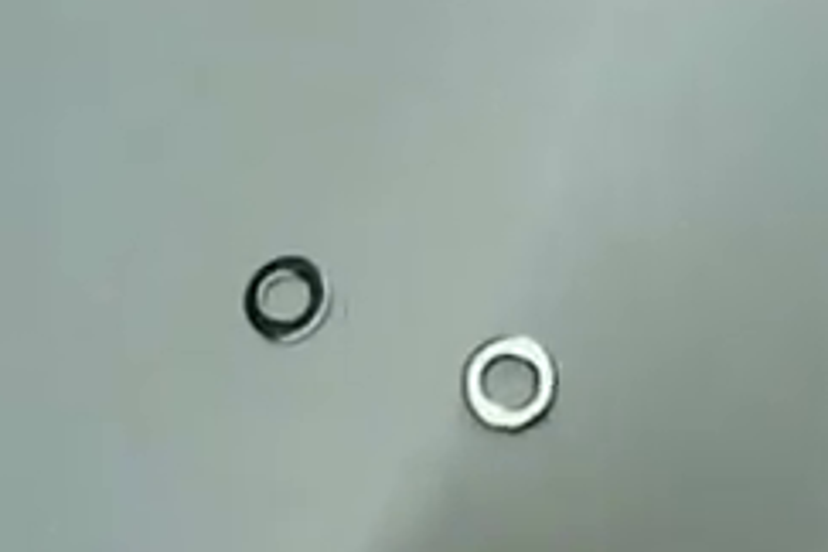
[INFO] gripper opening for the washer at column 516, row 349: 1.8 cm
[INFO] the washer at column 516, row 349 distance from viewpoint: 14.9 cm
